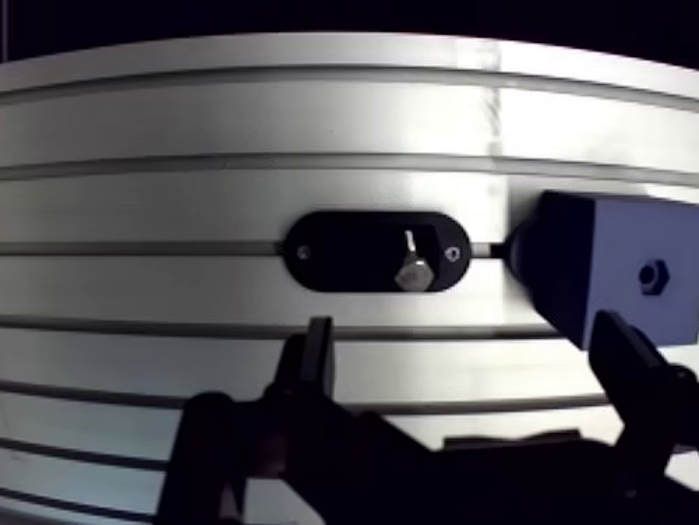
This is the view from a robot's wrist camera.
Edge to edge, the black oval holder spans 1.7 inches.
The length of the black oval holder is about 4.2 inches.
A string stretched from the black oval holder at (376, 252) to the blue block at (625, 265) would measure 5.2 inches.
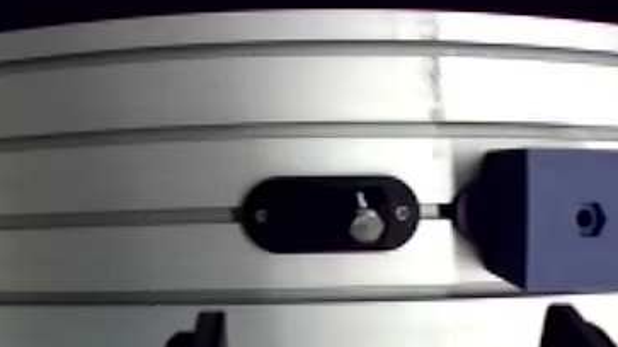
A string stretched from the black oval holder at (295, 215) to the bolt at (366, 225) would measure 2.1 inches.
